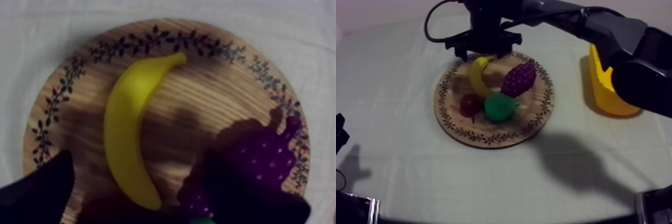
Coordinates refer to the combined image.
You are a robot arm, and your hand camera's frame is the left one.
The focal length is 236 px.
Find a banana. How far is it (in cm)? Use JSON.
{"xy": [128, 139], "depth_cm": 19.5}
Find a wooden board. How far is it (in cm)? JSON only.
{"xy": [222, 78], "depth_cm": 21.1}
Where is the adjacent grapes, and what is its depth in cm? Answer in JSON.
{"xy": [258, 161], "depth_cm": 17.1}
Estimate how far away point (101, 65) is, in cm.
21.8
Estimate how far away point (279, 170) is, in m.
0.169
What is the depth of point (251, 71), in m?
0.206
